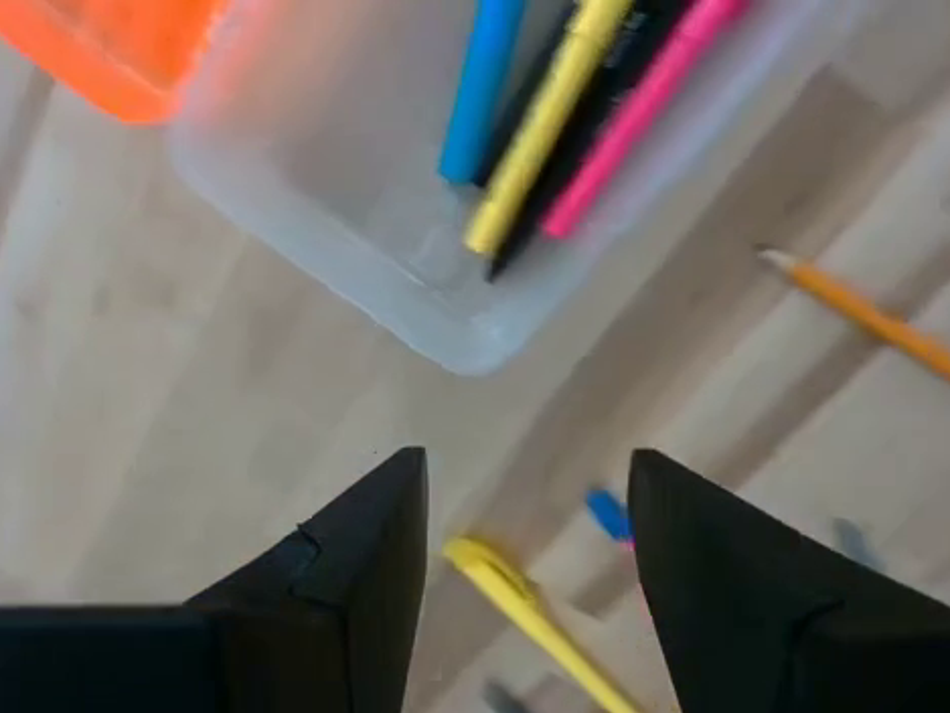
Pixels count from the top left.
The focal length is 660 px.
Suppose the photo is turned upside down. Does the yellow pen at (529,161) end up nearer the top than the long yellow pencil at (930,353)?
no

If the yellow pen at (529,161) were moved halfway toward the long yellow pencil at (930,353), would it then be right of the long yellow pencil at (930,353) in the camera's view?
no

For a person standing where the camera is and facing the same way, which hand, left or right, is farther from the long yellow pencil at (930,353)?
left

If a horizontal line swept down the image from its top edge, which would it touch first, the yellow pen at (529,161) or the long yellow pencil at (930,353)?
the yellow pen

